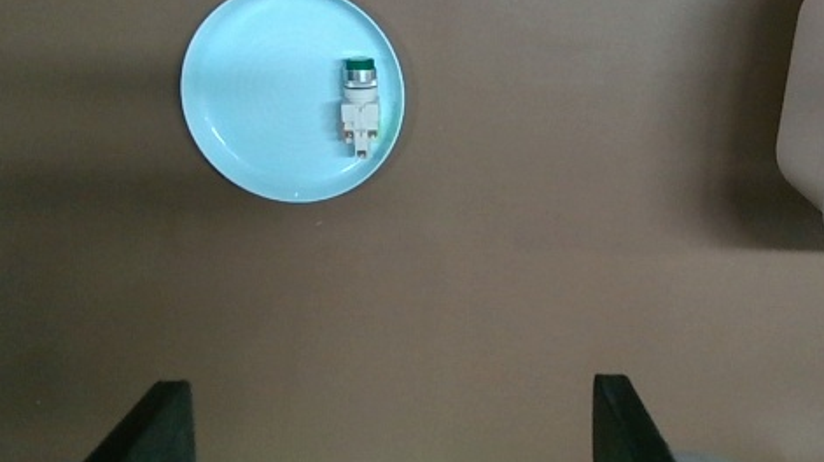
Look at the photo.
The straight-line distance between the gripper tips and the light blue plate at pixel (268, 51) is 17.5 inches.
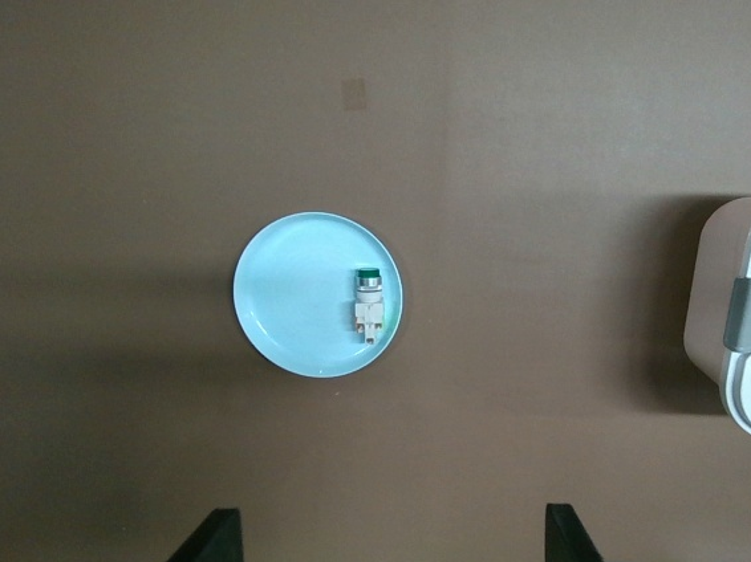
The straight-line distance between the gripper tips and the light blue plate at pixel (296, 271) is 17.5 inches.
